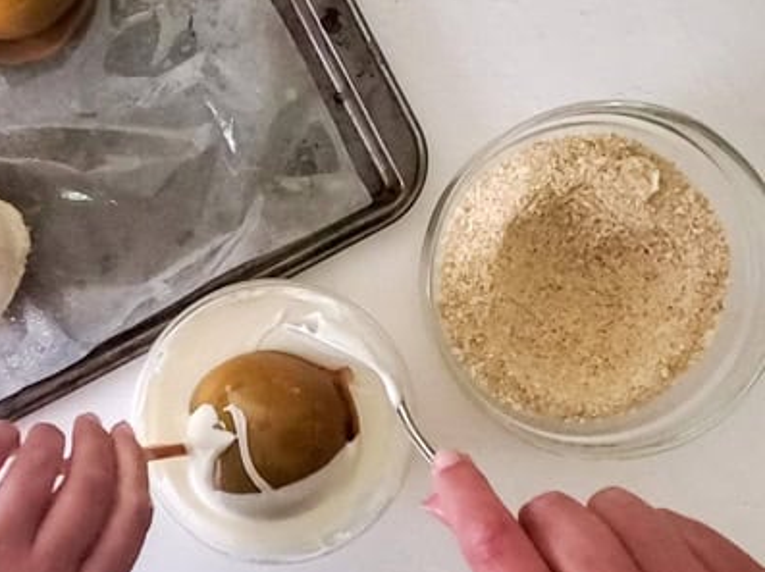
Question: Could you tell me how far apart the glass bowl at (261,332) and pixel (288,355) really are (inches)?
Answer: 0.8 inches

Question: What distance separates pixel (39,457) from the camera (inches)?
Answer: 28.3 inches

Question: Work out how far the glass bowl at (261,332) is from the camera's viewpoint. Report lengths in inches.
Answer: 32.2 inches

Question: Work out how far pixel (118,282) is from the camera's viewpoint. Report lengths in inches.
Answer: 33.0 inches

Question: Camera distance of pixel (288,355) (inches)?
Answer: 31.6 inches

